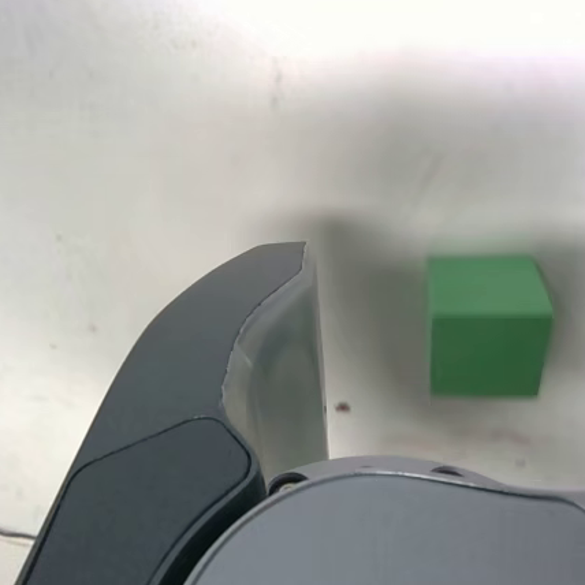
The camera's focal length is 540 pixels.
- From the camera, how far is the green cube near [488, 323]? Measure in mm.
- ~181 mm.
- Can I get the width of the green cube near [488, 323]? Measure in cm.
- ~4.1 cm.
